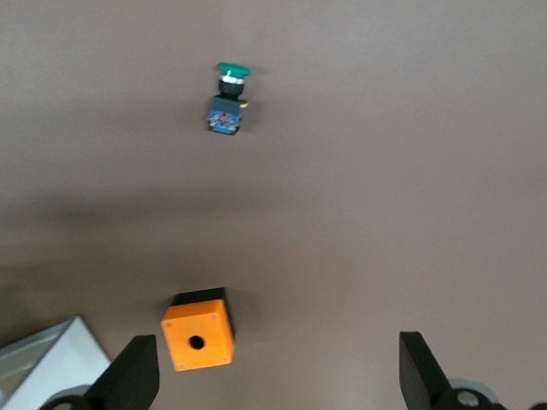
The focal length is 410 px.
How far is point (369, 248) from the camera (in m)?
0.56
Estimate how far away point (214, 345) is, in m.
0.53
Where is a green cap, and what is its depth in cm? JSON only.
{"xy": [229, 69], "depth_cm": 46.1}
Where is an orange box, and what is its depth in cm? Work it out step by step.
Location: (195, 322)
Endpoints: (192, 292), (203, 366)
Span in pixels = √((203 - 192)² + (366 - 292)²) = 75 px
Physical span ≈ 9.6 cm
Depth = focal length × physical span / span in pixels = 410 × 9.6 / 75 = 52.5 cm
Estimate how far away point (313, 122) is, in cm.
50.6
